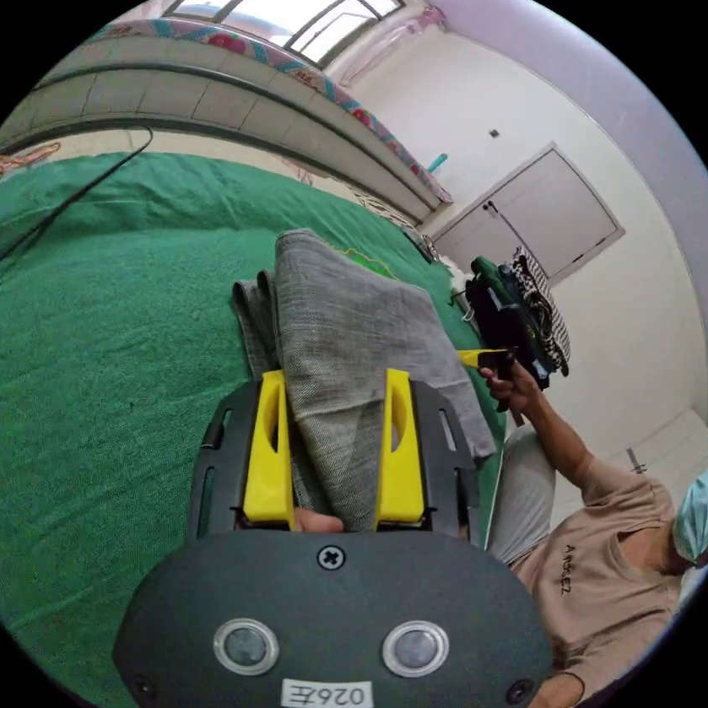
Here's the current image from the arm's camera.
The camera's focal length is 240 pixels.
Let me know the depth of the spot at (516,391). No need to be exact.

Maybe 39 cm.

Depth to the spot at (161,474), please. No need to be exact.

Roughly 10 cm.

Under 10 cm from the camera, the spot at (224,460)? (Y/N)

Y.

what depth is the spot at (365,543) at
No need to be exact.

Depth: 5 cm.

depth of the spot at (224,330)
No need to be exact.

I'd say 17 cm.

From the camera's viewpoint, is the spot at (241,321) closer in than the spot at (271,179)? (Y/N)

Y.

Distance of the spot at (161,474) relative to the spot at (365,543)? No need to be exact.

It comes to 13 cm.

